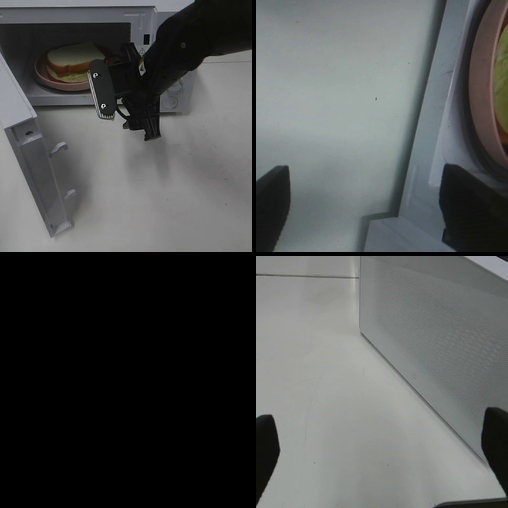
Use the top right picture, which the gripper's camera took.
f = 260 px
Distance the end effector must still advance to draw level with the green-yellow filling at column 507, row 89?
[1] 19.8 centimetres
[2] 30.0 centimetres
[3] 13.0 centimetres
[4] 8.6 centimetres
3
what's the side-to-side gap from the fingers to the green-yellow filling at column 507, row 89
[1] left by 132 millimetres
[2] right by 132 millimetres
2
